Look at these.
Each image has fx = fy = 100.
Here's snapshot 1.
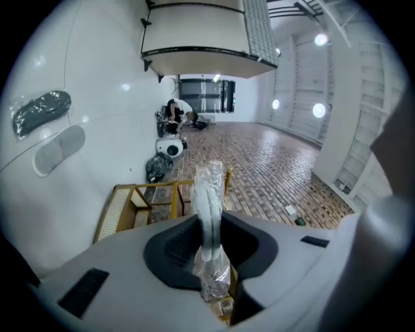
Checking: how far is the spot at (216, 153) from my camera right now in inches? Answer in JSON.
{"estimate_in": 70.3}
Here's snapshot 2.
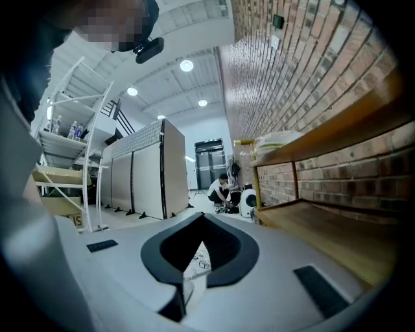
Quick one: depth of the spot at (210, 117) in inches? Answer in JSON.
{"estimate_in": 246.6}
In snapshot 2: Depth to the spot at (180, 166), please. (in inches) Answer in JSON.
{"estimate_in": 81.6}
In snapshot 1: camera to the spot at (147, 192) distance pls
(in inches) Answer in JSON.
{"estimate_in": 36.7}
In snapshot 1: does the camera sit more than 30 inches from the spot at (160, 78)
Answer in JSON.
{"estimate": true}
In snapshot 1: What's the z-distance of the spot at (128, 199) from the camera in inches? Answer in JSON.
{"estimate_in": 17.2}
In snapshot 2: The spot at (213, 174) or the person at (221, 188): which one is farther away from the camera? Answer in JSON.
{"estimate": "spot at (213, 174)"}
